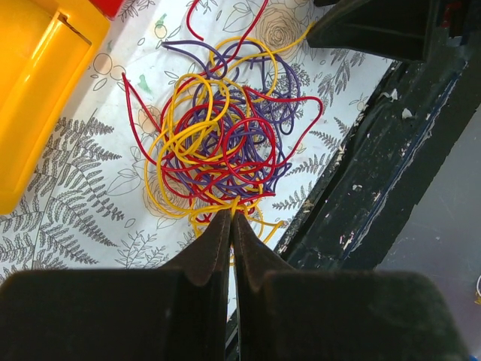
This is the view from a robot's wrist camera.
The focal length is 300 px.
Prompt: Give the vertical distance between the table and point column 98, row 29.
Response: ~1.4 in

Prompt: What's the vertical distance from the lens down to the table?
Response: ~8.5 in

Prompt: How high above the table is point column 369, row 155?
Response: ~0.0 in

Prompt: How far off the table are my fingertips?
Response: ~3.4 in

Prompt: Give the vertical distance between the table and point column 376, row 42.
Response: ~2.1 in

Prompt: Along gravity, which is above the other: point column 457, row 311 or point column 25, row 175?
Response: point column 25, row 175

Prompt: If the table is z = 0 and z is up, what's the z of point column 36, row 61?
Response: ~1.7 in

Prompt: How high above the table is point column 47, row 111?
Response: ~1.3 in

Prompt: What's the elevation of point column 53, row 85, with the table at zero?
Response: ~1.5 in

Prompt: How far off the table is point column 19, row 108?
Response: ~1.7 in

